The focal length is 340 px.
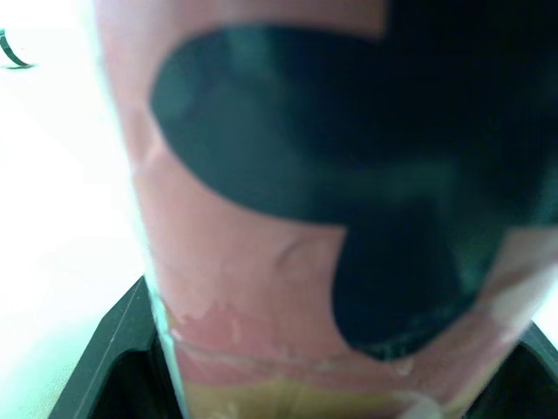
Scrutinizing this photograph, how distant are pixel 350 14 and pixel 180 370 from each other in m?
0.067

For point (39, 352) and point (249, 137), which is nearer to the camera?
point (249, 137)

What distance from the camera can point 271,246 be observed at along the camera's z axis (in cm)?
5.0

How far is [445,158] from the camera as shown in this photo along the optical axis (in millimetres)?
49

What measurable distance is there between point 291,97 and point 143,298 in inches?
1.93

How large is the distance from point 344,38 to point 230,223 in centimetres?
3.0

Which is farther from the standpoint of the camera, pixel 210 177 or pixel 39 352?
pixel 39 352

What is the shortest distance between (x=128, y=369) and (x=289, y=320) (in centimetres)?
3.1

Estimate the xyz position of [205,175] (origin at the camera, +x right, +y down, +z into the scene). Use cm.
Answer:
(-1.1, -0.5, 5.1)

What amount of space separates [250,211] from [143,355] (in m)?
0.035

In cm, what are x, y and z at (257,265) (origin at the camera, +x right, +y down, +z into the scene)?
(-0.3, 0.8, 5.1)

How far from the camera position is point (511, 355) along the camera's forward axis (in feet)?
0.205

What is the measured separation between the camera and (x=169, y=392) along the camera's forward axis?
0.221ft

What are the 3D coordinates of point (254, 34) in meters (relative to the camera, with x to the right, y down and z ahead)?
(-0.004, -0.024, 0.047)

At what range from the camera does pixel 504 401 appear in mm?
66

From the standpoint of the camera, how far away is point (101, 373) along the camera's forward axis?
57 millimetres

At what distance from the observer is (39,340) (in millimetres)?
91

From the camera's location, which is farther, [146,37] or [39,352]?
[39,352]

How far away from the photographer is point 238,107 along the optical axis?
0.156 feet

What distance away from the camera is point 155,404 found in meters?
0.066
